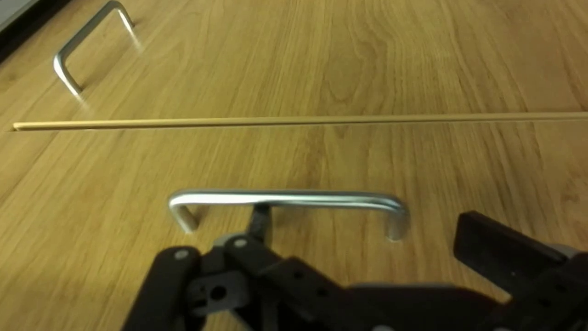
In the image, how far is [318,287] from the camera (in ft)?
0.285

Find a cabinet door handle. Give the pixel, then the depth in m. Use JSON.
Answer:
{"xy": [86, 29], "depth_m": 0.273}

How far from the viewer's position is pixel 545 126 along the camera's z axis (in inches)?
7.71

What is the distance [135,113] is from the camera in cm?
24.6

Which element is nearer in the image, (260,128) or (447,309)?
(447,309)

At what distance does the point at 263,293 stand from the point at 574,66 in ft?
0.843

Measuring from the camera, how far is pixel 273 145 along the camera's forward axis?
0.694 ft

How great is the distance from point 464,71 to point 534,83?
4.3cm

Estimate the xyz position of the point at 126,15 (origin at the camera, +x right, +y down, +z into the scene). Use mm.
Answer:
(-165, -147, 329)

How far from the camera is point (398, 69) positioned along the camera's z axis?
0.246 metres

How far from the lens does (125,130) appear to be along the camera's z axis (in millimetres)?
237

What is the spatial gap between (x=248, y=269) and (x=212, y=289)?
0.020 meters

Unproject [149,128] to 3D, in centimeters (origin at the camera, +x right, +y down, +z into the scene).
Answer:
(-10.1, -2.6, 23.5)

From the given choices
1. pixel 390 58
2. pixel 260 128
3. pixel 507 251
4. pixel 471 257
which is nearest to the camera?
pixel 507 251

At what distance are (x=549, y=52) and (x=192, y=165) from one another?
0.259 m

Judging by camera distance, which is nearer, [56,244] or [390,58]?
[56,244]

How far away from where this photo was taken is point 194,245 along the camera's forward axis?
171 mm

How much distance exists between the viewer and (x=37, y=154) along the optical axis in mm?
231

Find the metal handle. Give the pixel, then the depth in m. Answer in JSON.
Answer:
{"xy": [285, 198], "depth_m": 0.144}
